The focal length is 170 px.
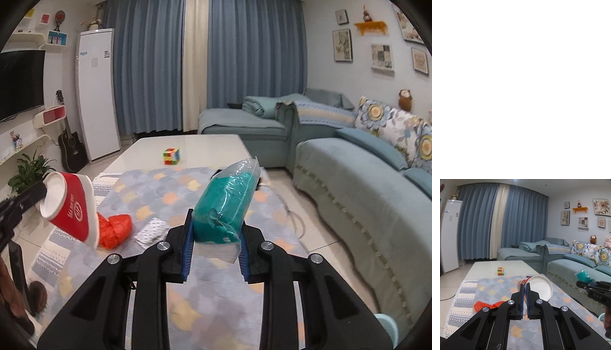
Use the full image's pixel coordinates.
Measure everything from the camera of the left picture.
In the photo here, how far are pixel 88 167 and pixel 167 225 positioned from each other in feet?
6.107

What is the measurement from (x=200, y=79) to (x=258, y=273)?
2.259 m

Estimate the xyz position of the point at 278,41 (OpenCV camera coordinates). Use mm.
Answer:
(869, -1870, 1640)

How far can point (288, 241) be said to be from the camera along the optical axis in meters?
0.328

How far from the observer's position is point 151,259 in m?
0.066

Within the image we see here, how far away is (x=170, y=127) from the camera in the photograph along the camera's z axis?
2131 mm

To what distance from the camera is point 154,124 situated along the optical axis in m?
2.107

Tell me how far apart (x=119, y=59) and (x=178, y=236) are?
2.525 m

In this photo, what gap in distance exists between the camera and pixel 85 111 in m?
1.356

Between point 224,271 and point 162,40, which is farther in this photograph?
point 162,40

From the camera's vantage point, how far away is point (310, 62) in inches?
68.10

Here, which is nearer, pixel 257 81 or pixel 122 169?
pixel 122 169

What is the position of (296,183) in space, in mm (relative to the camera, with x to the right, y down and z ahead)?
(614, 63, 1160)

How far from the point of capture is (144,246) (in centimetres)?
31.2

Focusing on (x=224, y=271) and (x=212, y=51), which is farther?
(x=212, y=51)

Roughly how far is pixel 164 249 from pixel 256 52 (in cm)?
241.7

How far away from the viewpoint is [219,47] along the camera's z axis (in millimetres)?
1683
